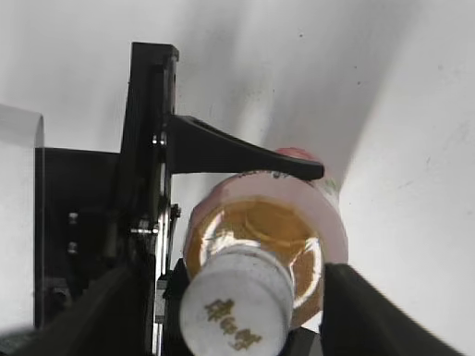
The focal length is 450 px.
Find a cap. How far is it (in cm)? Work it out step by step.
Position in the image: (237, 313)
Edge pixels: (192, 280), (286, 340)
Span in the image = sqrt((286 - 192)**2 + (340 - 280)**2) = 112 px
True span ~ 2.7 cm
Distance = focal length * true span / span in the image = 450 * 2.7 / 112 = 10.8 cm
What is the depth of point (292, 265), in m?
0.14
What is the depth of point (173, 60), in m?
0.20
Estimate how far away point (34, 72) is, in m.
0.33
